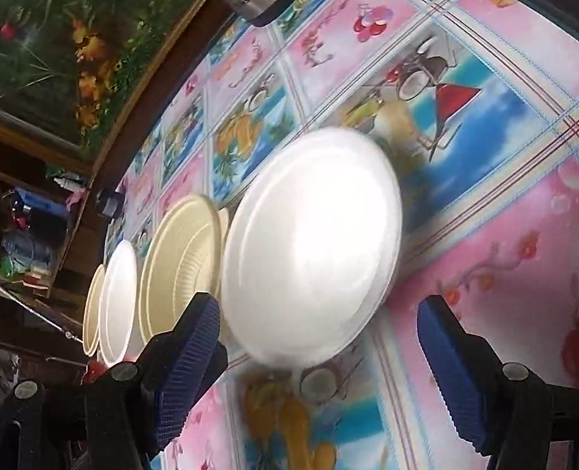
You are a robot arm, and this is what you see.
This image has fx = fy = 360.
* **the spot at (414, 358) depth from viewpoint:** 6.4 inches
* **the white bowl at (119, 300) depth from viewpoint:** 17.0 inches
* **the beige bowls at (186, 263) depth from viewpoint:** 13.8 inches
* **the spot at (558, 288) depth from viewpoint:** 4.6 inches
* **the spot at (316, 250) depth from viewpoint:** 9.2 inches
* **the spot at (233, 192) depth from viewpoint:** 13.5 inches
